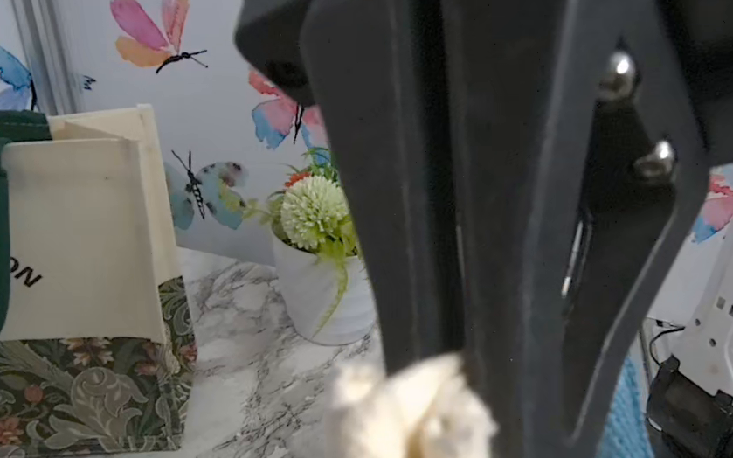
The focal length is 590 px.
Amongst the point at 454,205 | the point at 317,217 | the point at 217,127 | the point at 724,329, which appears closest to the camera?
the point at 454,205

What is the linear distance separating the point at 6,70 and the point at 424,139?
844 mm

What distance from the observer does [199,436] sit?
21.56 inches

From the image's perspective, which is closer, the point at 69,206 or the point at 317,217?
the point at 69,206

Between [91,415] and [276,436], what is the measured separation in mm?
143

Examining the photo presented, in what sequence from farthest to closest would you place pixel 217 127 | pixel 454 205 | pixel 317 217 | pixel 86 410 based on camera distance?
pixel 217 127, pixel 317 217, pixel 86 410, pixel 454 205

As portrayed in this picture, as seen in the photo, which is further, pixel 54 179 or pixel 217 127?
pixel 217 127

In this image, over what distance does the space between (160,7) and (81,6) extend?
95 millimetres

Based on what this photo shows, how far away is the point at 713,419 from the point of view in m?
0.384

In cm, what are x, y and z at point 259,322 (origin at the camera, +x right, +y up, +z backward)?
(-11.4, -10.3, -70.0)

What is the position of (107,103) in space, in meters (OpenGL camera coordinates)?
(-0.306, 0.136, -0.854)

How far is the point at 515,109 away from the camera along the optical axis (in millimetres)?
63

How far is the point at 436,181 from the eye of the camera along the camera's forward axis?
0.069 meters

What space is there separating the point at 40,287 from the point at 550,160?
48.8 centimetres

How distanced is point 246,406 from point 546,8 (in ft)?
1.849

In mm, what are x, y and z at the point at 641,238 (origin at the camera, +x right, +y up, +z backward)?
(42, -1, -84)

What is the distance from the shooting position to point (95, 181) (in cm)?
46.0

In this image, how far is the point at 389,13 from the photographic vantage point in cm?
7.5

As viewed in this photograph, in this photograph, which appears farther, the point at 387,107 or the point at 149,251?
the point at 149,251

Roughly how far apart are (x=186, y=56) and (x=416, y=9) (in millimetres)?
772

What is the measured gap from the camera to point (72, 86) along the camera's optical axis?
0.859 meters

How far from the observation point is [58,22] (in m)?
0.831

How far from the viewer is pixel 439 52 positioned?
0.075 m
